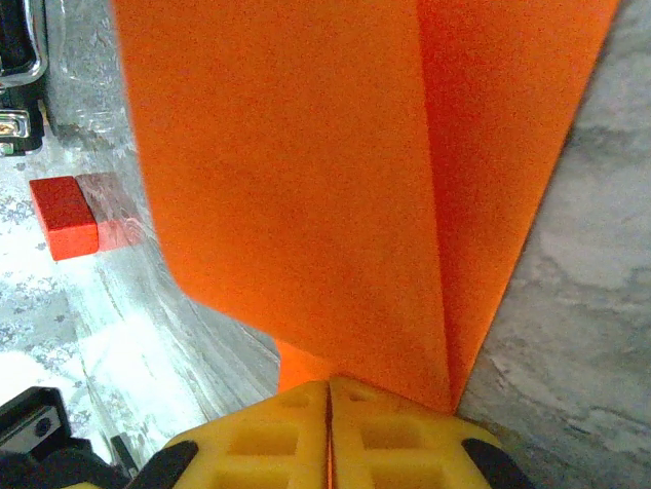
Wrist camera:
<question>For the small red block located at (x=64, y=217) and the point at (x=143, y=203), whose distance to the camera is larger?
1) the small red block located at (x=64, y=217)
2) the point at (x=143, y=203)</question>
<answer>1) the small red block located at (x=64, y=217)</answer>
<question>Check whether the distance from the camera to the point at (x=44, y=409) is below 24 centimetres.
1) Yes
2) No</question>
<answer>1) Yes</answer>
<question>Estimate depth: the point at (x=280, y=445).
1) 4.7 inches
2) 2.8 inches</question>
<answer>2) 2.8 inches</answer>
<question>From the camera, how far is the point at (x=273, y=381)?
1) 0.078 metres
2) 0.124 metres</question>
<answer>2) 0.124 metres</answer>
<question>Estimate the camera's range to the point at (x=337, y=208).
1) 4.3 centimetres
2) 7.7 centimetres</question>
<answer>2) 7.7 centimetres</answer>
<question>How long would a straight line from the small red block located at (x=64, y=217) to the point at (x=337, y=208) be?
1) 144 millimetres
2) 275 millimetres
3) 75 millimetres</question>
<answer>2) 275 millimetres</answer>
